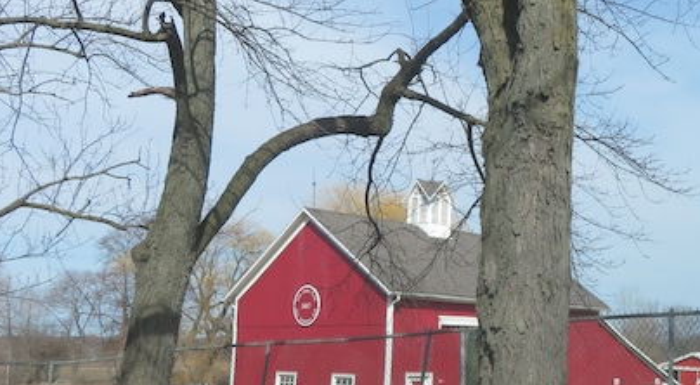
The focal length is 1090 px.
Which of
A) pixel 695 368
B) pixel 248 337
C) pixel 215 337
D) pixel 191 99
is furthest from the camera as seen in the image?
pixel 215 337

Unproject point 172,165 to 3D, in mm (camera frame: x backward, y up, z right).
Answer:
(-10219, 251, -1640)

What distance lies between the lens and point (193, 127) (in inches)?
405

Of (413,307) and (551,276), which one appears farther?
(413,307)

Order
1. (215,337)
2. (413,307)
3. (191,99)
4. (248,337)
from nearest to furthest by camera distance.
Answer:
(191,99) → (413,307) → (248,337) → (215,337)

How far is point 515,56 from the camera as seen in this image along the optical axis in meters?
5.24

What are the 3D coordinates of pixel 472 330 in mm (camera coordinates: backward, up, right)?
(-12456, -1583, 1403)

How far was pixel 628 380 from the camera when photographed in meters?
16.2

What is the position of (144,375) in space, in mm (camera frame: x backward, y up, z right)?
(-9774, -1608, -1800)

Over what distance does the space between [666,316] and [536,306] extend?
16.3 feet

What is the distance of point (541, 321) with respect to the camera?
4.80 m

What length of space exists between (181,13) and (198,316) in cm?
4571

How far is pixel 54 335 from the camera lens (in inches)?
2284

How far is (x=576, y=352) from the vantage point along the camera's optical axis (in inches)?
722

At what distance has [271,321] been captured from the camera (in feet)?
114

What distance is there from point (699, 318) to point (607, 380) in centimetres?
717

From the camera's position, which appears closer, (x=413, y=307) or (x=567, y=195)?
(x=567, y=195)

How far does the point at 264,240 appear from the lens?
66.7 metres

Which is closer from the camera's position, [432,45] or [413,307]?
[432,45]

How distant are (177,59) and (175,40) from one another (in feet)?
0.80

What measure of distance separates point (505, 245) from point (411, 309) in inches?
998

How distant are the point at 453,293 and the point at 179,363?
1097 inches

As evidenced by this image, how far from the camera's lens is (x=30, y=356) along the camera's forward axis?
183ft
